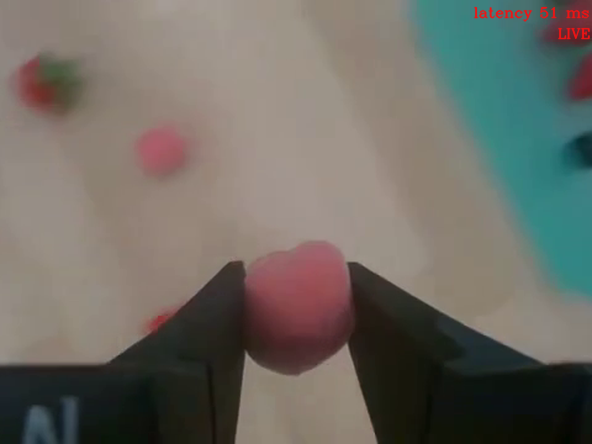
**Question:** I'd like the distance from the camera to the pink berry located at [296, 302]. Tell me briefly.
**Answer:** The pink berry located at [296, 302] is at a depth of 90mm.

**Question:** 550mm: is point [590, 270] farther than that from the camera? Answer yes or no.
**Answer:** no

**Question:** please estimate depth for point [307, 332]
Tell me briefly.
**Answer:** Along the camera's viewing axis, point [307, 332] is 90mm out.

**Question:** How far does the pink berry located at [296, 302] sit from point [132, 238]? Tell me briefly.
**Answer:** The segment joining point [132, 238] and the pink berry located at [296, 302] has a length of 198mm.

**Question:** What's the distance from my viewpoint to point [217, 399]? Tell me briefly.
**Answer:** The z-distance from the camera to point [217, 399] is 71mm.

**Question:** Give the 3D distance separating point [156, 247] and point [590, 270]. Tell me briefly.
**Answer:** The 3D distance between point [156, 247] and point [590, 270] comes to 298mm.

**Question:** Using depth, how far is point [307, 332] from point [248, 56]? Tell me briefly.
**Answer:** As the crow flies, point [307, 332] to point [248, 56] is 235mm.

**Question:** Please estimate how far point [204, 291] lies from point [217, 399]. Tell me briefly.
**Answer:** The actual distance between point [204, 291] and point [217, 399] is close to 22mm.

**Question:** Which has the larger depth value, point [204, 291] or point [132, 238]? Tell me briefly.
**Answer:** Seen from the camera, of point [204, 291] and point [132, 238] the further one is point [132, 238].

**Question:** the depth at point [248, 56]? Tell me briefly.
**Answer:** Measured from the camera, point [248, 56] is 276mm away.

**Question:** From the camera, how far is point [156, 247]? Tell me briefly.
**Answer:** The depth of point [156, 247] is 258mm.

